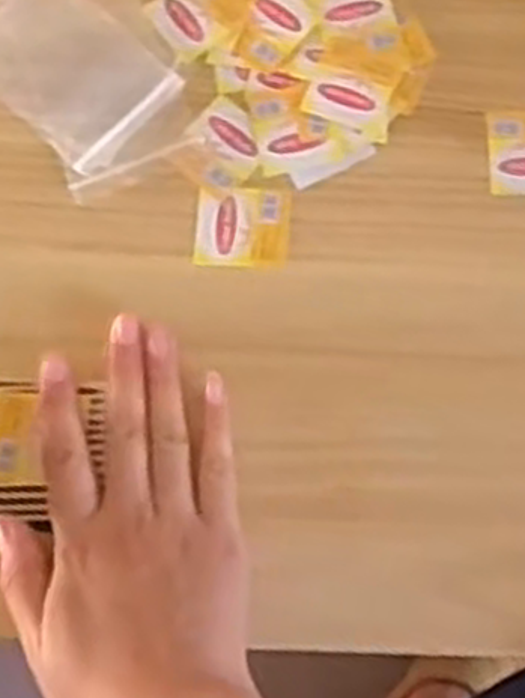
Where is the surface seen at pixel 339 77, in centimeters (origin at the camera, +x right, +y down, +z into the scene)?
(3.7, -13.3, 57.9)

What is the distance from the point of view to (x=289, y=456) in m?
0.541

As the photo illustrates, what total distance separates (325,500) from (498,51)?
0.775ft

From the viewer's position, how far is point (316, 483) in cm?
54.0

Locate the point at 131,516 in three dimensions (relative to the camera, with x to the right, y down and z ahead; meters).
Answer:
(-0.053, 0.067, 0.508)

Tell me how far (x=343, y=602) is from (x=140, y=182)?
0.696ft

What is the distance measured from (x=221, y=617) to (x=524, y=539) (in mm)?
142

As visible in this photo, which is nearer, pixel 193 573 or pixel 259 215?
pixel 193 573

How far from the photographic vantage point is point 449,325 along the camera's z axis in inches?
22.13

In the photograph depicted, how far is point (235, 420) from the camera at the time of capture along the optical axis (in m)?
0.544

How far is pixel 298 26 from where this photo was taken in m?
0.585

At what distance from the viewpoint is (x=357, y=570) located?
532mm

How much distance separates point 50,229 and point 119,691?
213 millimetres

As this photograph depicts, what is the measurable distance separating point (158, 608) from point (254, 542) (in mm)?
56

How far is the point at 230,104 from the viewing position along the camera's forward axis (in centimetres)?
57.8

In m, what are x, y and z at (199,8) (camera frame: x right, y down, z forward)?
(-0.032, -0.170, 0.590)

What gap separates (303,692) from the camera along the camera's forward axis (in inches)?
40.14

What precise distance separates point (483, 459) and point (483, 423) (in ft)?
0.053

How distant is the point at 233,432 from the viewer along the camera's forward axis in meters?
0.541

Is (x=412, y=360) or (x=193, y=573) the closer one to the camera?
(x=193, y=573)
